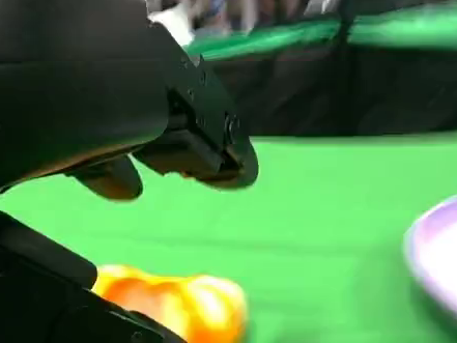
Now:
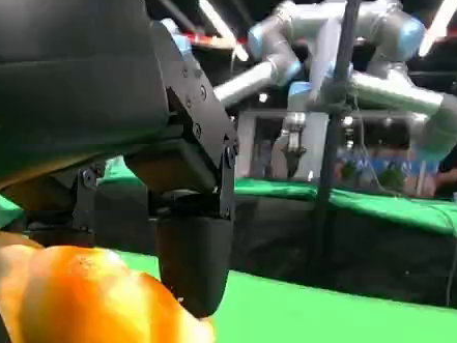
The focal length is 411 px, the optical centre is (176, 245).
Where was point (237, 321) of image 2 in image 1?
[278, 192]
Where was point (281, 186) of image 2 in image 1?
[298, 28]
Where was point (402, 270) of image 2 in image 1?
[428, 99]
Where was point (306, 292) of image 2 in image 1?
[334, 150]
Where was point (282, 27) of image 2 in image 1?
out of view
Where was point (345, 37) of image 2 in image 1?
out of view
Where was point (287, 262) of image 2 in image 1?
[312, 113]
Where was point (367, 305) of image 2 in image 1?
[390, 151]
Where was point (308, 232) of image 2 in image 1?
[330, 78]
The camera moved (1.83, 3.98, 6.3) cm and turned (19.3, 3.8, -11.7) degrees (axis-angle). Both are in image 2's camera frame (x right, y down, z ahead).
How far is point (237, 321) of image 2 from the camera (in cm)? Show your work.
Match in image 1: (278, 192)
Lens distortion: small
With the camera's turn undone = (278, 192) rotated by (-19.3, -3.8, 11.7) degrees = (246, 350)
Disparity in y = 350 - 321 = 29 px
Pixels from centre = 350 - 245 = 105 px
Depth = (focal length × move down - pixels from centre × move ahead) / disparity = (411 × 3.98 - 105 × 6.3) / 29 = (1635.78 - 661.5) / 29 = 974.28 / 29 = 33.6 cm
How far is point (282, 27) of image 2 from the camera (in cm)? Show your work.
Match in image 1: out of view, so can't triangulate
Estimated depth ≈ 139.8 cm
